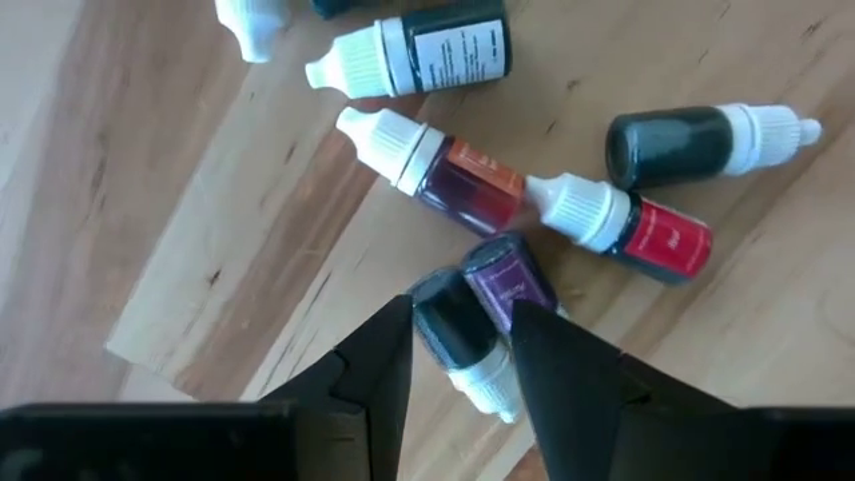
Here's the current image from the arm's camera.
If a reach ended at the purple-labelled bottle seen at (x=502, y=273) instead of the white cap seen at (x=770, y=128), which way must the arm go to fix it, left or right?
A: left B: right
B
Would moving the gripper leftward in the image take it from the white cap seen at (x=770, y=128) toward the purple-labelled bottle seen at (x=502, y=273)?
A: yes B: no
A
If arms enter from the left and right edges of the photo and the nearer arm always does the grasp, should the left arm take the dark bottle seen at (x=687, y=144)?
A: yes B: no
B
